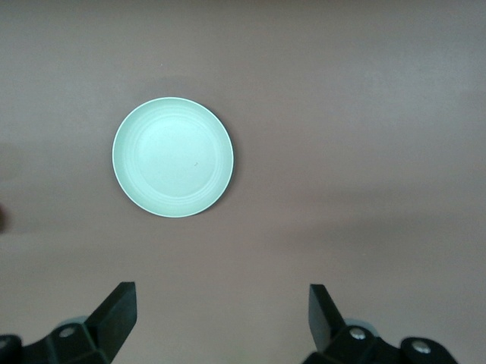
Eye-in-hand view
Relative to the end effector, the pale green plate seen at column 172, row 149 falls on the left.
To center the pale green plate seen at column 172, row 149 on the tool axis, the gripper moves 125 millimeters left and 77 millimeters up.
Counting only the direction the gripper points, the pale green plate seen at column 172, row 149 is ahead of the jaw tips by 421 millimeters.
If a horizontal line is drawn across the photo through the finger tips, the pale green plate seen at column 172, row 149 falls above it.
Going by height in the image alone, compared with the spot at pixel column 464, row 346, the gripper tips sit higher.
